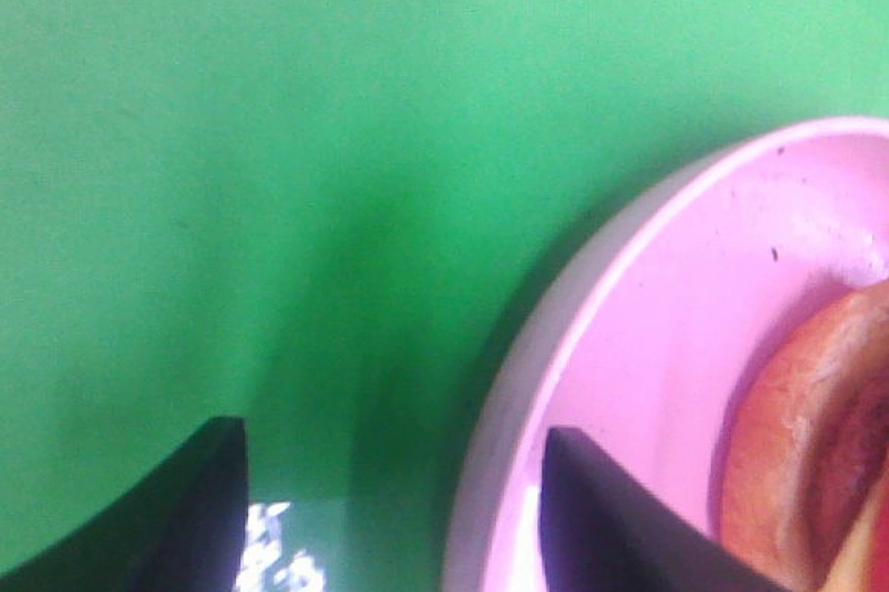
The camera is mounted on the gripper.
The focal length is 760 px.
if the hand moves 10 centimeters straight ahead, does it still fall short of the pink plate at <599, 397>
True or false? False
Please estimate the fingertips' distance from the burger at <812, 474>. 10.6 centimeters
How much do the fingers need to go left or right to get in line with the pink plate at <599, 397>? 4.3 centimeters to the right
